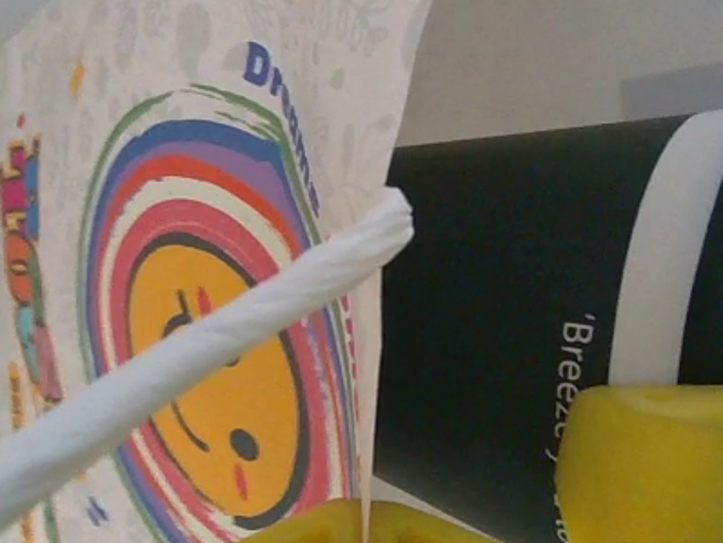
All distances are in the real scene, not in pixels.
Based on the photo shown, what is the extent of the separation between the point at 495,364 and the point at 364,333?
25 mm

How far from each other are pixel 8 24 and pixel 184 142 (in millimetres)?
218

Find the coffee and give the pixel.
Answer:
[551,324]

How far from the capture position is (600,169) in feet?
0.322

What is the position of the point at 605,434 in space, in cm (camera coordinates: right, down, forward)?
(2.6, 1.7, 7.6)

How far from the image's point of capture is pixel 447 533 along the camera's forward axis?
80 millimetres

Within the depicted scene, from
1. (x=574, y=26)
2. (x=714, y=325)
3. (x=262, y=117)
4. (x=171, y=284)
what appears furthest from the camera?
(x=574, y=26)

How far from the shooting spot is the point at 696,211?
86mm

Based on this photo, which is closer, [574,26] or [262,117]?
[262,117]

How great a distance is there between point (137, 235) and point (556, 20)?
0.366 metres

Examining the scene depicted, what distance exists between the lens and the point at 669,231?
0.087 m

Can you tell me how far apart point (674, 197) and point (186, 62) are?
82mm

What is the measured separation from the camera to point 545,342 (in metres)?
0.093

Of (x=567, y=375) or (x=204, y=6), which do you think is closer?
(x=567, y=375)

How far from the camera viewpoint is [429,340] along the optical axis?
107mm

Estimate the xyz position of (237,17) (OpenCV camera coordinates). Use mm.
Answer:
(-19, -39, 110)

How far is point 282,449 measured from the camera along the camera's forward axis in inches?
4.44

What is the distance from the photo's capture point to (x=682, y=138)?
9.3 cm
